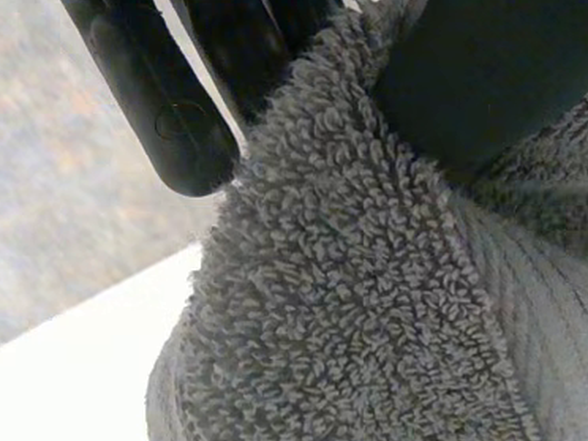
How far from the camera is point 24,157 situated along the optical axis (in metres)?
0.65

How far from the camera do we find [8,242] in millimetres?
668

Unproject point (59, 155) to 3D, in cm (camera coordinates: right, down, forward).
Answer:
(-23.5, -6.7, 65.3)

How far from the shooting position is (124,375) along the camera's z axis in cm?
56.5

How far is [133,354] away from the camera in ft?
1.92

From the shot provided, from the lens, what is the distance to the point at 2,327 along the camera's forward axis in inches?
27.18

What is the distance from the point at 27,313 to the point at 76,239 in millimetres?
94

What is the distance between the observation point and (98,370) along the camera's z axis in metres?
0.58

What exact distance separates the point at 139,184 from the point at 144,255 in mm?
80

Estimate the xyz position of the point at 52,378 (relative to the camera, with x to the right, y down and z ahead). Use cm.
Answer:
(-21.6, 14.2, 59.7)

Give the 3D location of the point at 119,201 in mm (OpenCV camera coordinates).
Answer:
(-183, -21, 682)

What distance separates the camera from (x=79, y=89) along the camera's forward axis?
2.097ft

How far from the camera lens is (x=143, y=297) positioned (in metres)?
0.66

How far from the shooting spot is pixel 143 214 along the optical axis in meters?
0.69
